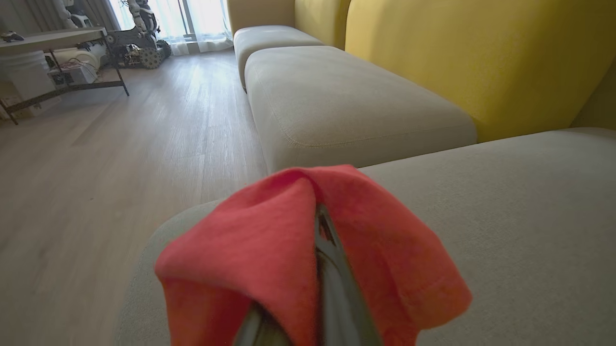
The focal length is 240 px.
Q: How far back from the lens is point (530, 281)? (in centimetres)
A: 23.9 centimetres.
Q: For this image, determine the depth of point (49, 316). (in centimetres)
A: 55.4 centimetres.
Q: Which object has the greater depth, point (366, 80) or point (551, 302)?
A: Point (366, 80).
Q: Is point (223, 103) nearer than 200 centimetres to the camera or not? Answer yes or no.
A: Yes.
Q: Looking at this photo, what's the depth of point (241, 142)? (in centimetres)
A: 119.6 centimetres.
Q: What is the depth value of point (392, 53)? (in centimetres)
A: 96.7 centimetres.
